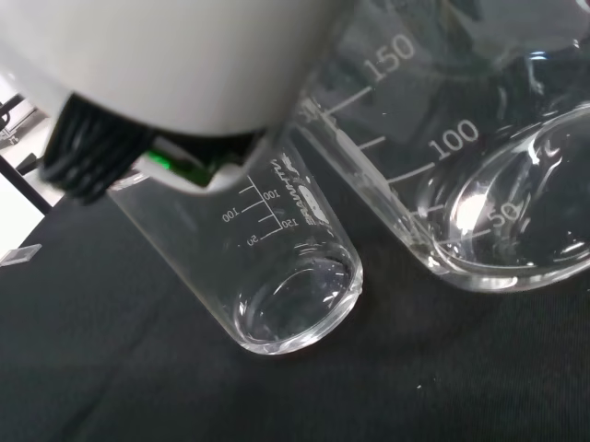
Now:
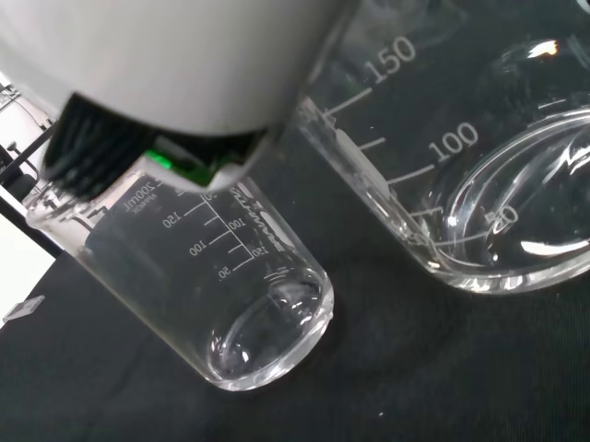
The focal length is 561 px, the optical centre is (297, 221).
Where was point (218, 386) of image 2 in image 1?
[246, 348]
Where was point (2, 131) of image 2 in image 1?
out of view
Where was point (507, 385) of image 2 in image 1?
[542, 369]
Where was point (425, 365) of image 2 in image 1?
[460, 345]
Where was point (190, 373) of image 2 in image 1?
[213, 334]
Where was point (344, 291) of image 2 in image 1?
[372, 269]
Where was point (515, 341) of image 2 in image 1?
[550, 329]
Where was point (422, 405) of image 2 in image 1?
[458, 382]
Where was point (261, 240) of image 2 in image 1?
[293, 212]
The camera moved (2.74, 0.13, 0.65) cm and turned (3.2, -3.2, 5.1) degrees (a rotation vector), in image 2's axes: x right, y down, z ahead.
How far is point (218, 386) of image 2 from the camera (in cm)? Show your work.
In image 1: (246, 348)
Lens distortion: small
Corrected for the turn = (246, 348) rotated by (-3.2, 3.2, -5.1) degrees = (290, 384)
Shift in x = 290 - 218 = 72 px
Pixels from centre = 290 - 297 = -7 px
Depth = (focal length * move right - pixels from centre * move ahead) / shift = (561 * 2.74 - (-7) * 0.65) / 72 = (1537.14 - (-4.55)) / 72 = 1541.69 / 72 = 21.4 cm
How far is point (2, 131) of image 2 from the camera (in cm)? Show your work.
In image 1: out of view, so can't triangulate
Depth: about 337.3 cm
